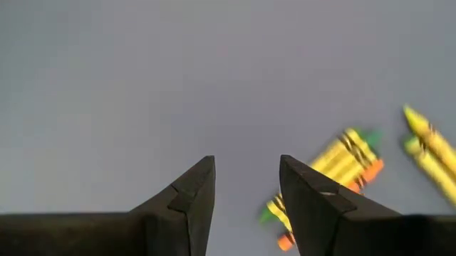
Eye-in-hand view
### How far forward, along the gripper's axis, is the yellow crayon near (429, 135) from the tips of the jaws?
That'd be 4.4 centimetres.

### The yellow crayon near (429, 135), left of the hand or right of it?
The answer is right.

